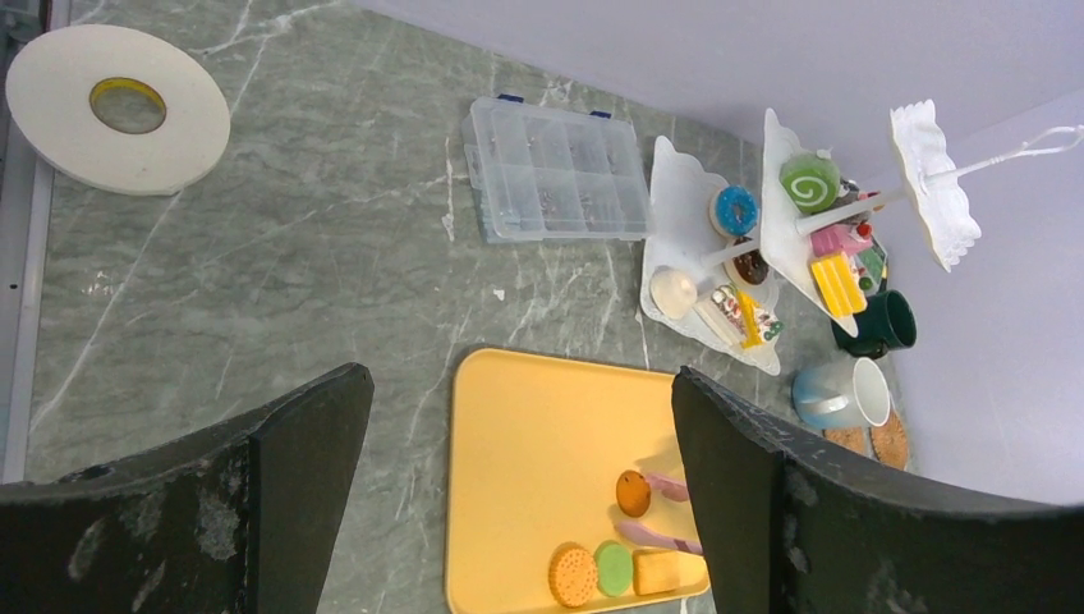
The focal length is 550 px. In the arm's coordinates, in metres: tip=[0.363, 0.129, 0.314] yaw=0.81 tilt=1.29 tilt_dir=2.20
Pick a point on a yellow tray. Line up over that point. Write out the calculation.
Yellow tray: at (563, 422)
Going straight down, the gripper lands at: (301, 456)
Error right in the picture ≈ 0.226 m
Error up in the picture ≈ 0.045 m
Picture right, in the arm's axes = (cos(yaw), sin(yaw)) = (cos(0.81), sin(0.81)) = (0.689, 0.724)
Picture up, in the arm's axes = (-sin(yaw), cos(yaw)) = (-0.724, 0.689)
Move = error right * picture right + error up * picture up = 0.226 * (0.689, 0.724) + 0.045 * (-0.724, 0.689) = (0.123, 0.195) m
Target = tip + move = (0.363, 0.129) + (0.123, 0.195) = (0.486, 0.324) m
Length of the move = sqrt(0.123^2 + 0.195^2) = 0.231 m
Lined up already (within 0.02 m)? 0.231 >= 0.02, so no
